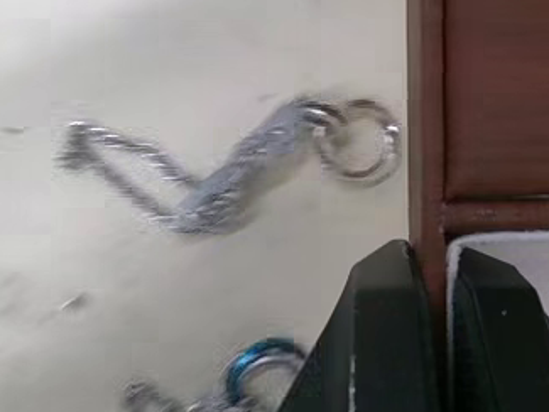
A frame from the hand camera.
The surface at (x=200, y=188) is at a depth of 6.1in.
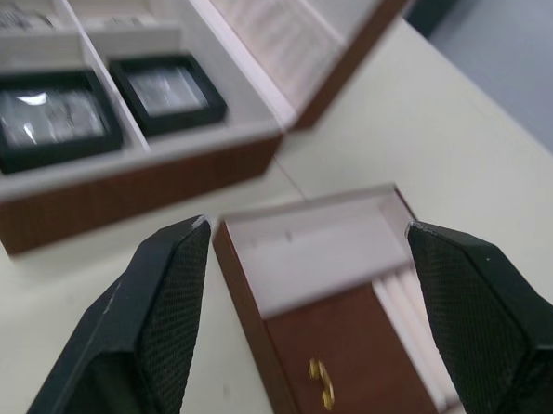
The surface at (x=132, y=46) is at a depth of 11.3in.
